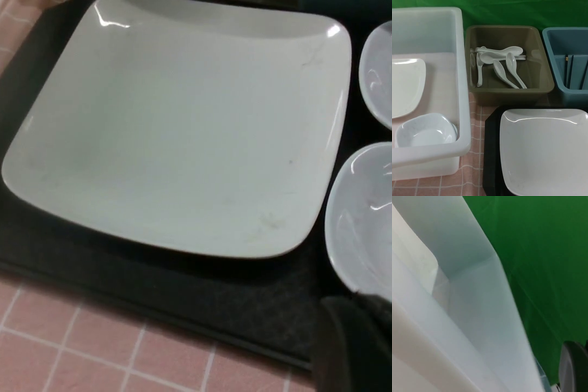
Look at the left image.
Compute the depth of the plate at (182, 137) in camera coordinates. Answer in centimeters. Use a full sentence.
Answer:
The camera sees the plate at (182, 137) at a depth of 40.2 cm.
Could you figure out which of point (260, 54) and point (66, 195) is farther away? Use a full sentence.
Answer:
When point (260, 54) and point (66, 195) are compared by camera distance, the farther is point (260, 54).
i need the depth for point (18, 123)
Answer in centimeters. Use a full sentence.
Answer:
Point (18, 123) sits 40.2 cm from the camera.
